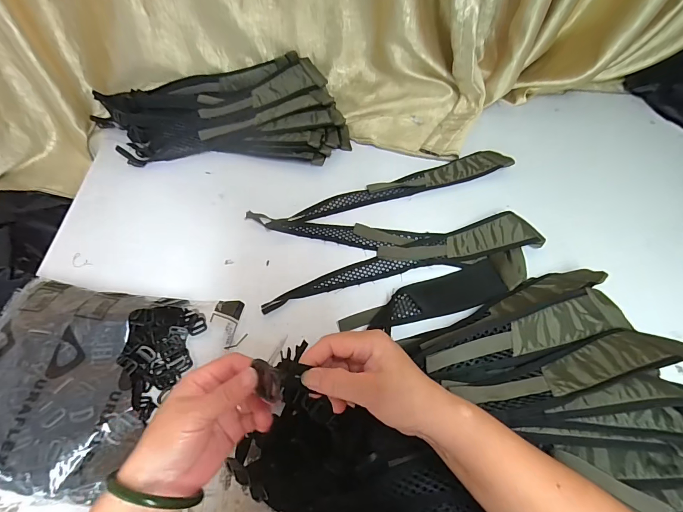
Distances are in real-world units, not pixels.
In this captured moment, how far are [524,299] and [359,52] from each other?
659 mm

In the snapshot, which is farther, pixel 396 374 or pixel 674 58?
pixel 674 58

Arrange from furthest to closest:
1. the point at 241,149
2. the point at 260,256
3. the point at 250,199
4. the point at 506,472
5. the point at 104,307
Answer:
the point at 241,149 → the point at 250,199 → the point at 260,256 → the point at 104,307 → the point at 506,472

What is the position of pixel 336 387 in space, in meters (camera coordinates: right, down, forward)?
(-0.004, 0.105, 0.286)

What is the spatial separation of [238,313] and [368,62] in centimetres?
66.5

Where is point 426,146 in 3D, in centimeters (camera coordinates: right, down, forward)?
(18.6, -23.9, 78.9)

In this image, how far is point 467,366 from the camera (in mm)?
455

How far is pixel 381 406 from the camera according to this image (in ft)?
0.919

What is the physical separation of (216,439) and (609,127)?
1.022 metres

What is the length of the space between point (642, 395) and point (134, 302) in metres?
0.650

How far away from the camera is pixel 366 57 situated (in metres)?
0.848

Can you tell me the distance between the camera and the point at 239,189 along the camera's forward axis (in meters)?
0.721

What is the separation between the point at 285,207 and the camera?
70.6 cm

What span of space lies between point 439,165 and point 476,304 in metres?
0.338

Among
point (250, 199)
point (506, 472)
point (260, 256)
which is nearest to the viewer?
point (506, 472)

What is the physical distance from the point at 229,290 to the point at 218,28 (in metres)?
0.590

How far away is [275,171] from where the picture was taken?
74.3cm

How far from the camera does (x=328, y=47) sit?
83.6cm

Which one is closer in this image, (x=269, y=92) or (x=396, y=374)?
(x=396, y=374)

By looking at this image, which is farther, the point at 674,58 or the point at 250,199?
the point at 674,58

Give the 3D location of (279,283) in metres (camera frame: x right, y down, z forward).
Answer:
(-0.103, 0.046, 0.603)

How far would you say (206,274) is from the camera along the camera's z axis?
2.031 ft

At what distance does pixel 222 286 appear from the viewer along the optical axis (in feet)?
1.976
